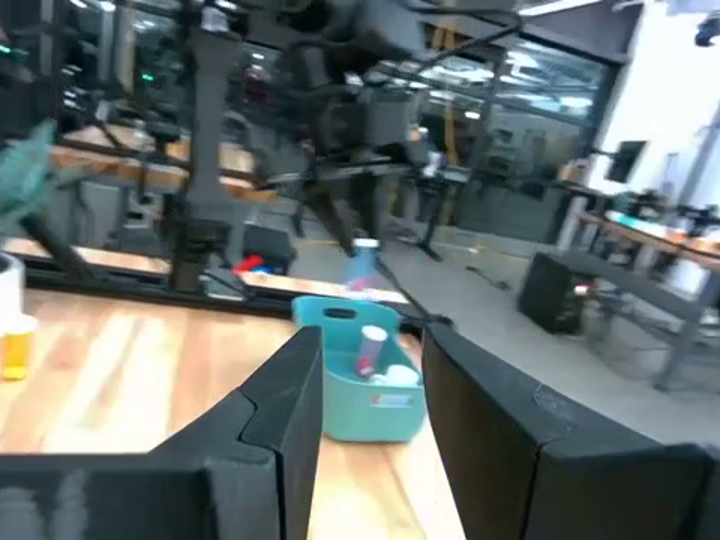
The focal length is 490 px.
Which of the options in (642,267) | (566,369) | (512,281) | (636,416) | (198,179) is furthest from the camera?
(512,281)

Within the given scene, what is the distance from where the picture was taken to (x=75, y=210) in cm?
157.2

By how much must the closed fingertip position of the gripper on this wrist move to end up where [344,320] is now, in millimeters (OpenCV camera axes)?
(-27, 48, 534)

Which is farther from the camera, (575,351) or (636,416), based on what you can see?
(575,351)

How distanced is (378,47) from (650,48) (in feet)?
18.71

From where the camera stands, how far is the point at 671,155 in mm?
4425

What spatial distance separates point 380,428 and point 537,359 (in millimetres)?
2706

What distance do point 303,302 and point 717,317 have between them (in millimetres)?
3441

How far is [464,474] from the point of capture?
0.09m

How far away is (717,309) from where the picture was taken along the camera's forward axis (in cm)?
308.3

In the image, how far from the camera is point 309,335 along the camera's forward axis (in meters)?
0.10

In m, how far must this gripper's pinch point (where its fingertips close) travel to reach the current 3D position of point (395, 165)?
0.36

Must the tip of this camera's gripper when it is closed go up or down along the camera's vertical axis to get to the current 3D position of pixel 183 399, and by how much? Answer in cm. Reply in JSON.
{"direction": "down", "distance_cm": 11.5}

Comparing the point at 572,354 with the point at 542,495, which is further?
the point at 572,354

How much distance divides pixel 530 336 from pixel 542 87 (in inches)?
117.65

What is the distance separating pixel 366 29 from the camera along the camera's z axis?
39.9 centimetres

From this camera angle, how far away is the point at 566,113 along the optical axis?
5140 millimetres

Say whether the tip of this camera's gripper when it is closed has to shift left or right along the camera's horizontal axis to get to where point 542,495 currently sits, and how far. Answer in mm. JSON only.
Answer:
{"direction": "right", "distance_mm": 18}

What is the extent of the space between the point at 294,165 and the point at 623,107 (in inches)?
224.52

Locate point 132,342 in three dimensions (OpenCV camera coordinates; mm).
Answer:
(-272, 87, 568)

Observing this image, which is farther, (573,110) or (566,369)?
(573,110)

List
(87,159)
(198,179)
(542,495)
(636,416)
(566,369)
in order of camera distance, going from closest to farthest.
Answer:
(542,495), (198,179), (87,159), (636,416), (566,369)

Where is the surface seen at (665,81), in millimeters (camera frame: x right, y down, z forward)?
(2939, -1815, 4772)

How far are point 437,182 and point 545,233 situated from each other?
5.047ft

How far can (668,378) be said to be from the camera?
295.1cm

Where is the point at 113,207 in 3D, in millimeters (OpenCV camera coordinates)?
(-1335, -337, 2558)

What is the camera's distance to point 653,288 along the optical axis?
10.304ft
